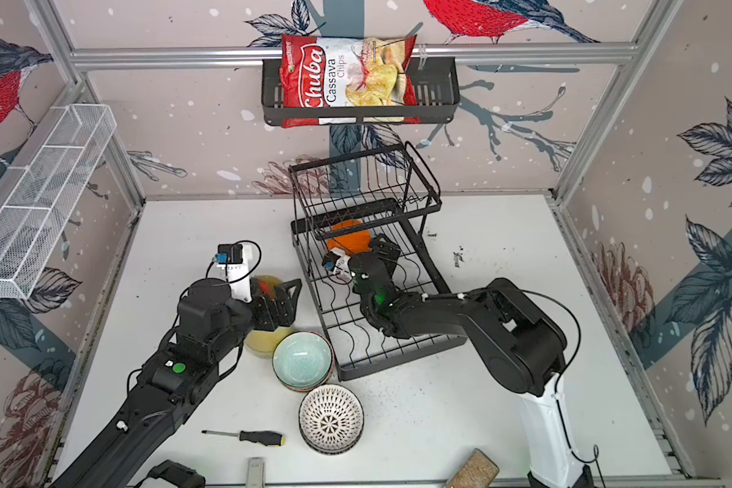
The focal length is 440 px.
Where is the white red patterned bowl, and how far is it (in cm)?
(328, 413), 81.7 cm
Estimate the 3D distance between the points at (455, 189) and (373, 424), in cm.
70.9
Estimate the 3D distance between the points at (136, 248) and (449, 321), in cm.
84.2
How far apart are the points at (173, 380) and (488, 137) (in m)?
0.95
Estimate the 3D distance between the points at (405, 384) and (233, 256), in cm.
46.4
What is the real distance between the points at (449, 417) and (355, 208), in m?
0.54
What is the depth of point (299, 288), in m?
0.75
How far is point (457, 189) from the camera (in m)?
1.28
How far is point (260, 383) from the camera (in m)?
0.90
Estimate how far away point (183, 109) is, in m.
1.07
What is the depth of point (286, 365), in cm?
87.0
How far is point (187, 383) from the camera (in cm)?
54.6
